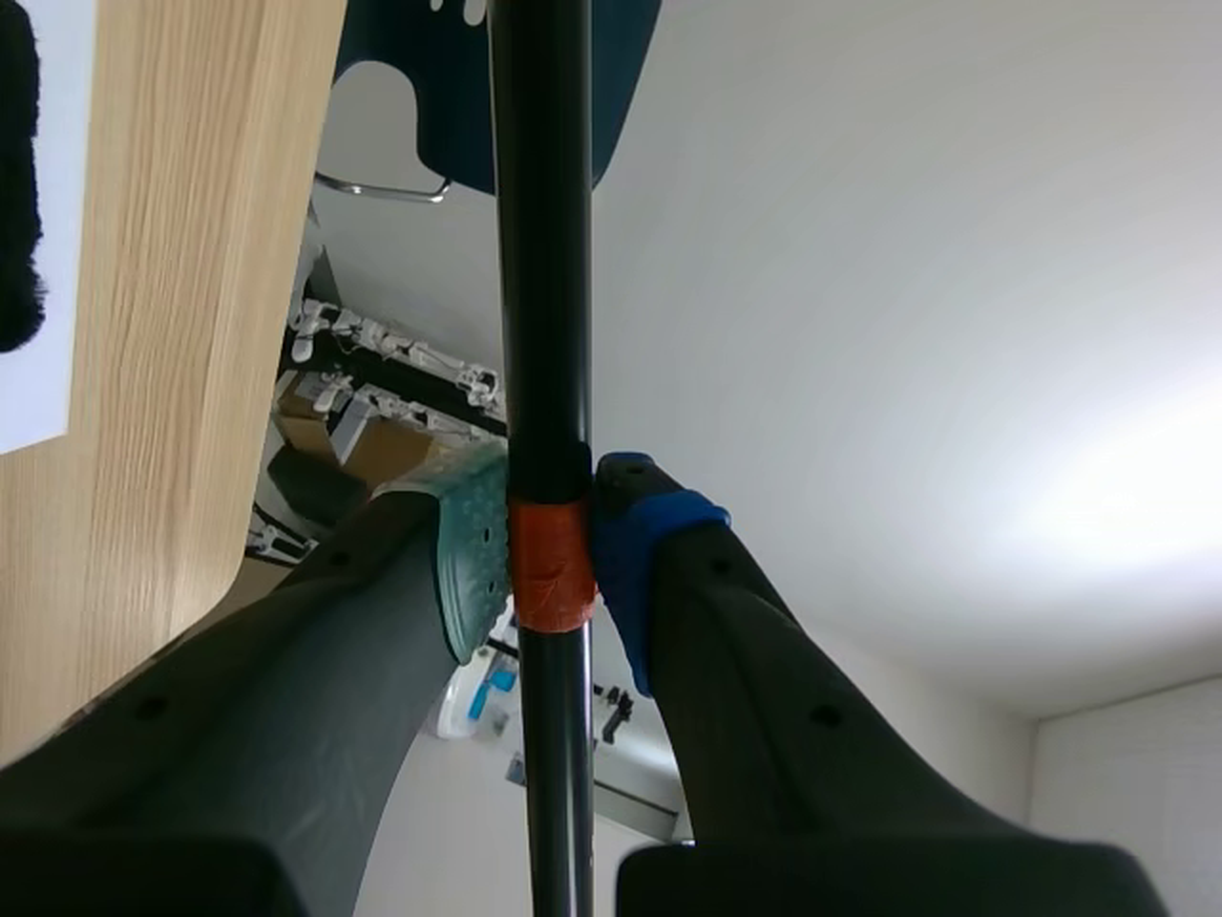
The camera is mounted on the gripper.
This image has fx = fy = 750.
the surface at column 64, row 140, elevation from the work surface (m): 0.092
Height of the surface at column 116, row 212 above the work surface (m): 0.000
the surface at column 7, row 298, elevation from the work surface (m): 0.099
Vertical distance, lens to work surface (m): 0.287
